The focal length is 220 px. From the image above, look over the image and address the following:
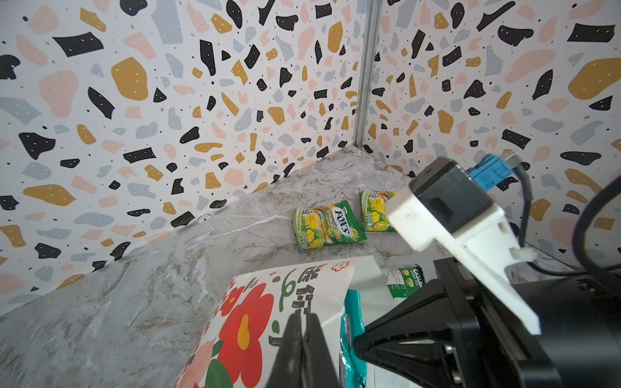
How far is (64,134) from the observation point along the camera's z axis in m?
0.381

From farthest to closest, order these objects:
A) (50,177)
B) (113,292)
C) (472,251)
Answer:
1. (113,292)
2. (50,177)
3. (472,251)

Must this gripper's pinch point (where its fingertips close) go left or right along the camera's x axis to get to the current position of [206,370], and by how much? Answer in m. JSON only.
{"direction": "left", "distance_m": 0.103}

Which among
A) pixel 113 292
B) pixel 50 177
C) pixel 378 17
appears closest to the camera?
pixel 50 177

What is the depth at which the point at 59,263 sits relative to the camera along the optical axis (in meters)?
0.471

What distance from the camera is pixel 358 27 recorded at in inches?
24.68

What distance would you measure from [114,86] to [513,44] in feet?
2.578

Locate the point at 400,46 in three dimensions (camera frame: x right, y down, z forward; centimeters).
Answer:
(26.6, -42.2, 61.2)

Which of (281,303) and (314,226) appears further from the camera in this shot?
(314,226)

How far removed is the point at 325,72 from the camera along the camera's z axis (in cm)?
63.9

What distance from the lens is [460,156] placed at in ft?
1.995

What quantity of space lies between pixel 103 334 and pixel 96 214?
0.231 metres

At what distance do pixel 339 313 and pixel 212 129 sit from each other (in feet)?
1.682

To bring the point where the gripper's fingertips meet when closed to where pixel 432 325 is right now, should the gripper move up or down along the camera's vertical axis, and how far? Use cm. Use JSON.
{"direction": "down", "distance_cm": 1.8}

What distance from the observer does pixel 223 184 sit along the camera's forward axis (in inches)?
24.55

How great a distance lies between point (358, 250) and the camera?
513 millimetres

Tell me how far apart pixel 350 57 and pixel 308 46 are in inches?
6.36

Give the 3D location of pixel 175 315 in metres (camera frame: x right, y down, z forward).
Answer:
(-0.260, 0.202, 0.428)

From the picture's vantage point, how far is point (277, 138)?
2.154ft

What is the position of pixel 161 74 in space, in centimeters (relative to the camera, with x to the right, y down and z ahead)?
(-28.2, -23.9, 42.0)

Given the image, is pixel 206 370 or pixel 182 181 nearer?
pixel 206 370

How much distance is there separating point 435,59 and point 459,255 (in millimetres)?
642

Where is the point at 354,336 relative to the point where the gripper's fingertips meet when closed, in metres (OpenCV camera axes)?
(0.040, 0.048, 0.082)

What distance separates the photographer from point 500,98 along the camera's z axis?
497 mm

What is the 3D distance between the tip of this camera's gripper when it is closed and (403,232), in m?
0.074

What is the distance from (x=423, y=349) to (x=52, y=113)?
601 millimetres

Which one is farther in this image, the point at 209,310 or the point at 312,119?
the point at 312,119
